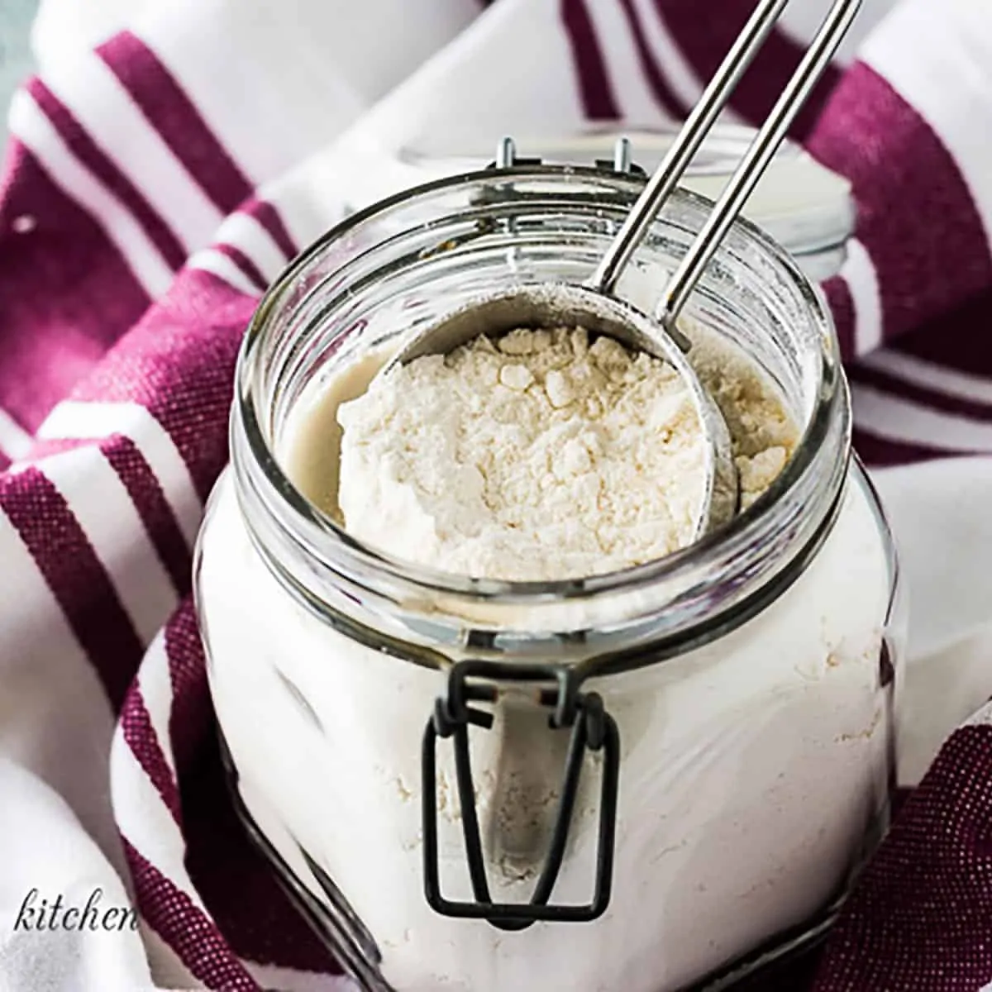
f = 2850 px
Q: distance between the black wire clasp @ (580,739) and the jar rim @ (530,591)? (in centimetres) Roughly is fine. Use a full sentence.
The distance of the black wire clasp @ (580,739) from the jar rim @ (530,591) is about 3 cm.
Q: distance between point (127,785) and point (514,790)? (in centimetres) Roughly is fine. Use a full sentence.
The distance of point (127,785) from point (514,790) is about 11 cm.
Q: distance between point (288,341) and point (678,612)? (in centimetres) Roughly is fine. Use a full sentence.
The distance of point (288,341) from point (678,612) is about 10 cm.
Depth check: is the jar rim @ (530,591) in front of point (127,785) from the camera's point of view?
Yes
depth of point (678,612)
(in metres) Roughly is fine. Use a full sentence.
Point (678,612) lies at roughly 0.47 m from the camera.
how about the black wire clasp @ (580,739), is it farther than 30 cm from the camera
Yes
